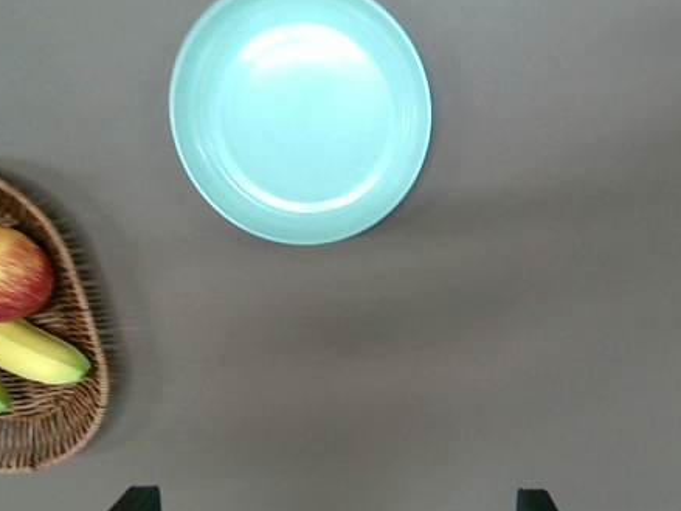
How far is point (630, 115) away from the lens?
461 millimetres

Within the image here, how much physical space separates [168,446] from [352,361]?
0.196 m

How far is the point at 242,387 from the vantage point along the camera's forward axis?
0.547 meters

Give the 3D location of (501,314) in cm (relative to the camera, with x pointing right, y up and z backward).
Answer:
(14.0, -5.1, -51.1)

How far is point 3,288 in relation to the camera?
0.464 meters

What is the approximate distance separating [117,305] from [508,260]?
0.339 metres

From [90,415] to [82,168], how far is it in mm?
212

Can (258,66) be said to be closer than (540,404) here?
Yes

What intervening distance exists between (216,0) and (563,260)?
0.344m

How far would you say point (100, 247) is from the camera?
0.521 m

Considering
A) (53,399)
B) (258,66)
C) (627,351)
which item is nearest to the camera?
(258,66)

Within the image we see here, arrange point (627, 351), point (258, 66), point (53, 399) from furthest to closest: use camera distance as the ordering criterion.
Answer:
point (53, 399) → point (627, 351) → point (258, 66)

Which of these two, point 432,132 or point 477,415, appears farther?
point 477,415

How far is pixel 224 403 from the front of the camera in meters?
0.552

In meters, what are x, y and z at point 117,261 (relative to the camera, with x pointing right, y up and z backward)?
(-0.189, -0.006, -0.524)

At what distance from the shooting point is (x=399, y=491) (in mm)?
564

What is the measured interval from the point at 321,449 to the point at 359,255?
19.1 cm

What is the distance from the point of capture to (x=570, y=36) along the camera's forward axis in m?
0.450

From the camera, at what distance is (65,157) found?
50.4 centimetres

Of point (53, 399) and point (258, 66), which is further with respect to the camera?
point (53, 399)

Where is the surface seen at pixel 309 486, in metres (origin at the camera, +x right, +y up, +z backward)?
(-0.029, -0.221, -0.570)

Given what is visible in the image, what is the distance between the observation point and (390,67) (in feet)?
1.506

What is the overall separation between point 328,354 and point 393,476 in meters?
0.138
